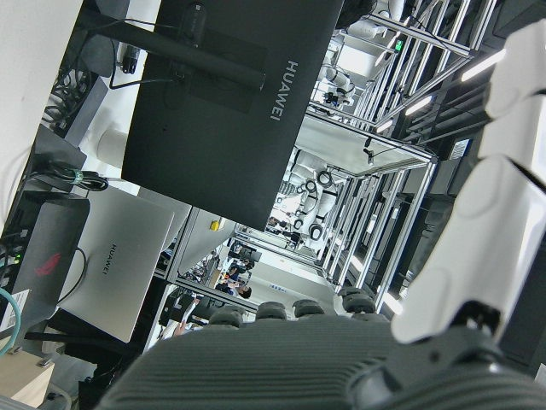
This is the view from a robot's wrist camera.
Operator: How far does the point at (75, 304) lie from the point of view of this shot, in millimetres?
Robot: 925 millimetres
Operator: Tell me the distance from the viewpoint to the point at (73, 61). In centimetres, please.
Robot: 67.4 centimetres
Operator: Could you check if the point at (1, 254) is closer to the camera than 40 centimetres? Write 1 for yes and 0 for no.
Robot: 0
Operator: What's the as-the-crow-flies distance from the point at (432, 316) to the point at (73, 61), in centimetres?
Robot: 75.5 centimetres
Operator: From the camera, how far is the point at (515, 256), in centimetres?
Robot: 7.4 centimetres
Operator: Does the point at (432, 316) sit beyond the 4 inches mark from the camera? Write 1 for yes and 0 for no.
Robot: 0
